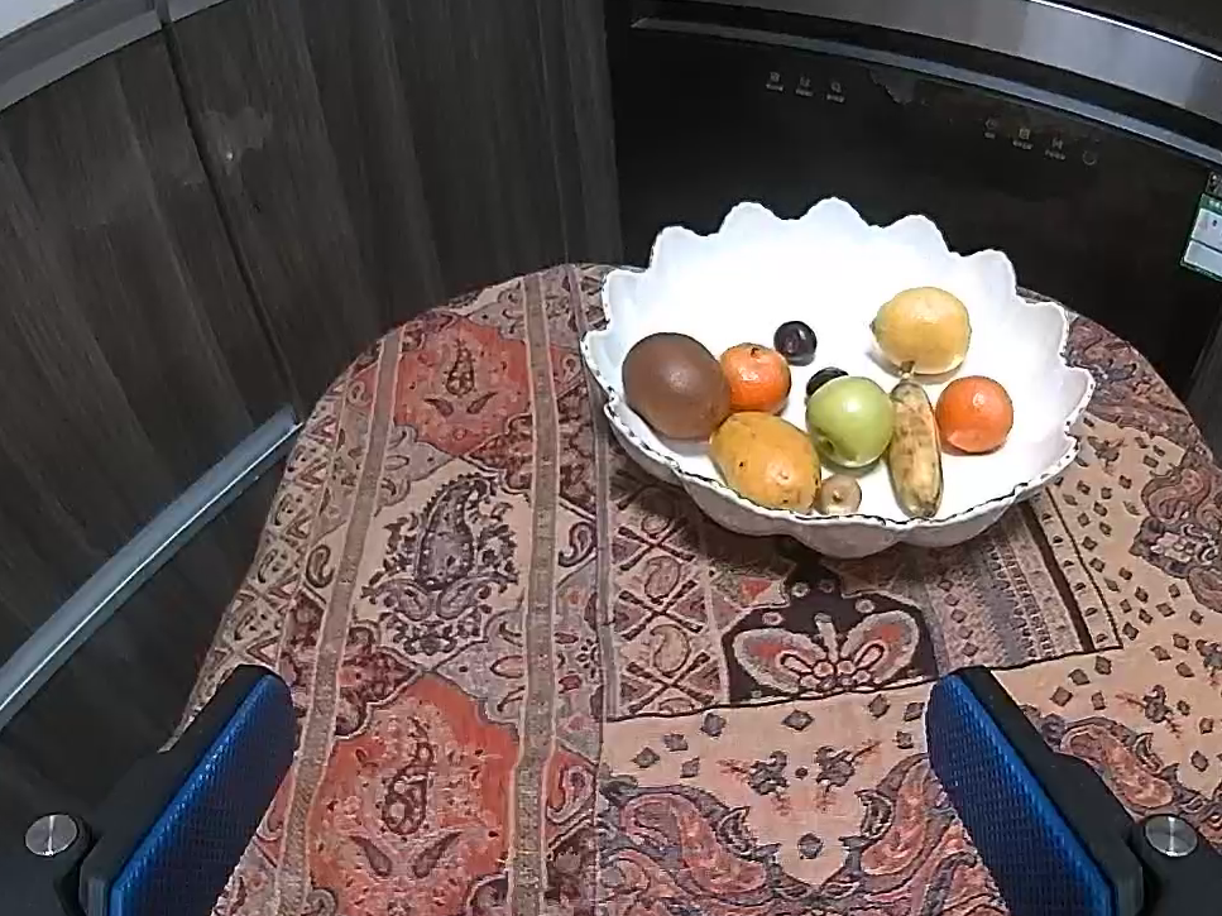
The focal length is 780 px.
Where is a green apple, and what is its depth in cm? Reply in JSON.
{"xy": [848, 422], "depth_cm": 38.8}
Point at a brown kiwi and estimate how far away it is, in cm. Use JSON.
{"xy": [674, 384], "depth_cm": 39.8}
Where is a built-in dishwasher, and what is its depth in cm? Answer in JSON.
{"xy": [937, 149], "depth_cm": 56.2}
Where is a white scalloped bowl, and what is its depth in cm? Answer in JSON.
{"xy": [1029, 350], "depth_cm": 41.6}
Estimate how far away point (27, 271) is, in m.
0.352
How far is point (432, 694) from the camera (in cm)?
33.9
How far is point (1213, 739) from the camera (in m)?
0.271
